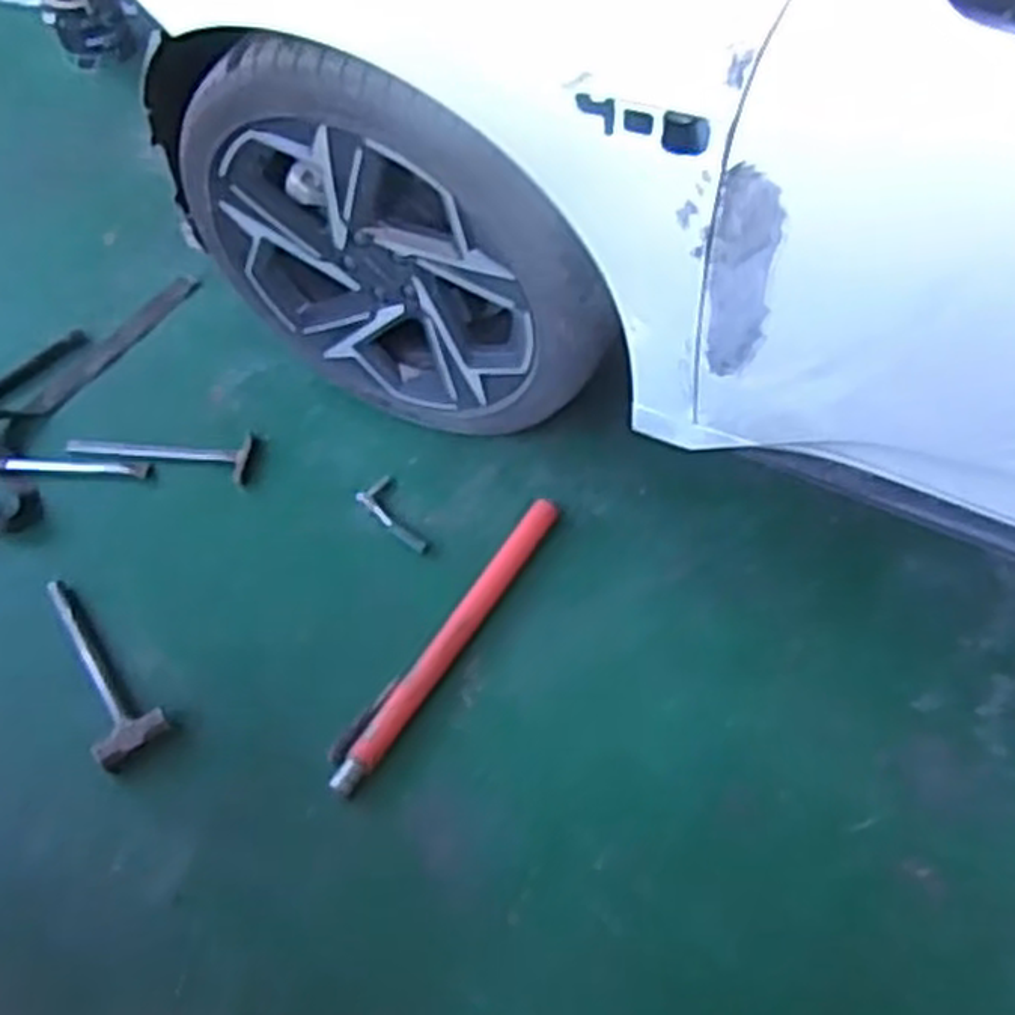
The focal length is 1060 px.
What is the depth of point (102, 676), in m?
1.505
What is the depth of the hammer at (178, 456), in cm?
174.9
